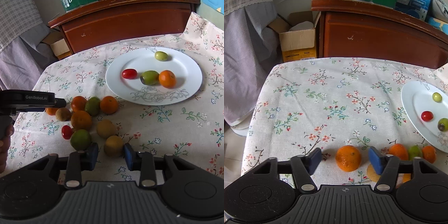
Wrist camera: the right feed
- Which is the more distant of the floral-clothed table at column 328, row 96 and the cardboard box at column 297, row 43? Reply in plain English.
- Of the floral-clothed table at column 328, row 96 and the cardboard box at column 297, row 43, the one with the larger depth is the cardboard box.
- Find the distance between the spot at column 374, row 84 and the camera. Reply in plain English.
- The camera depth at the spot at column 374, row 84 is 26.8 cm.
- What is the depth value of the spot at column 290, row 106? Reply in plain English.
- Relative to the camera, the spot at column 290, row 106 sits at a depth of 21.7 cm.
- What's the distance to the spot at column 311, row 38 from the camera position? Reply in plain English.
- Seen from the camera, the spot at column 311, row 38 lies at a depth of 37.4 cm.
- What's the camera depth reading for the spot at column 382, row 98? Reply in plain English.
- Along the camera's viewing axis, the spot at column 382, row 98 is 24.0 cm out.
